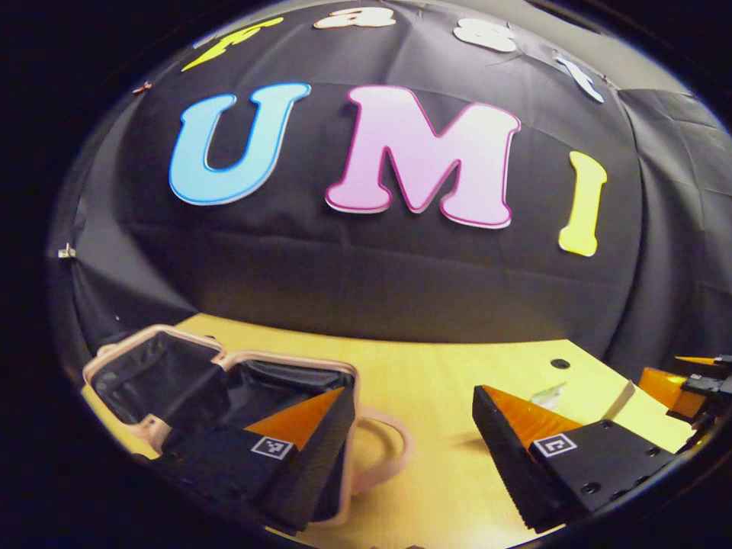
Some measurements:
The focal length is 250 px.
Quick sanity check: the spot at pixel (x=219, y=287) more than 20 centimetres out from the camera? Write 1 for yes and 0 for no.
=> 1
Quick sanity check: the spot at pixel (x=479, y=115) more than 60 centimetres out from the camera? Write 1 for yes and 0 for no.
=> 0
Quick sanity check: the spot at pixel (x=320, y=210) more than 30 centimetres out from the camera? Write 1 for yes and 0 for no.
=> 1
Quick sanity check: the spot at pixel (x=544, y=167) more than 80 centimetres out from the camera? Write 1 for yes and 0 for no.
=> 0
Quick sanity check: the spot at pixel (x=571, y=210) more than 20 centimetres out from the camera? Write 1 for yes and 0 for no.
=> 1
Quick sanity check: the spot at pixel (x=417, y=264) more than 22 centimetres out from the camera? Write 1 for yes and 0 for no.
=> 1
